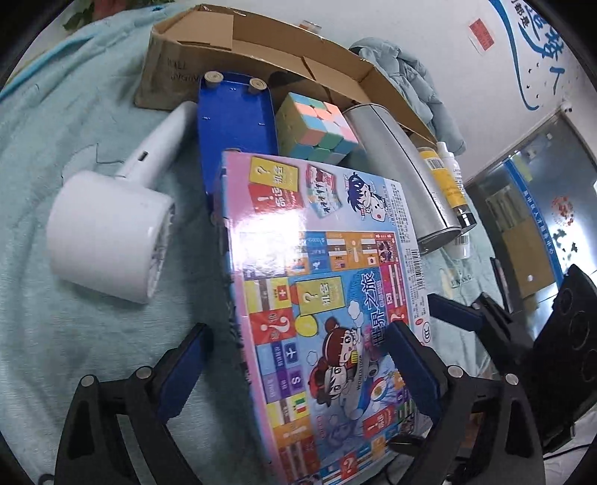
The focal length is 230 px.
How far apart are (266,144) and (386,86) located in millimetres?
442

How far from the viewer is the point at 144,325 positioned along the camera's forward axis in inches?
4.19

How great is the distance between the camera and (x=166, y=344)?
0.358 feet

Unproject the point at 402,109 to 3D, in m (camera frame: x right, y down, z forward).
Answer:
(0.218, -0.313, 0.368)

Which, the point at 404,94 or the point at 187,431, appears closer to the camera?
the point at 187,431

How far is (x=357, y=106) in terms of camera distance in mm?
217

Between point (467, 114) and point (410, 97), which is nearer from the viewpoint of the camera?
point (410, 97)

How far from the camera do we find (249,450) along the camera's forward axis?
103mm

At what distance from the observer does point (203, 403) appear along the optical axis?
105 mm

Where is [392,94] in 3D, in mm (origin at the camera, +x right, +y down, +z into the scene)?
(209, -364, 383)

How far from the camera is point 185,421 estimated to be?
95mm

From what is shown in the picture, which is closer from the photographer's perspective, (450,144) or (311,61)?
(311,61)

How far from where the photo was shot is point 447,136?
51.7cm

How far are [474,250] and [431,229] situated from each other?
0.387 m

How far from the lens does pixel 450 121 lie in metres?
0.499

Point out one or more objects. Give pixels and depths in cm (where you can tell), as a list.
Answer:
- white hair dryer (108, 223): 8.1 cm
- silver tin cylinder (403, 168)
- open cardboard box (261, 49)
- pastel puzzle cube (317, 126)
- colourful board game box (324, 298)

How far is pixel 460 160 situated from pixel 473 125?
0.453 metres

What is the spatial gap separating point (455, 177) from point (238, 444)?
0.406 meters
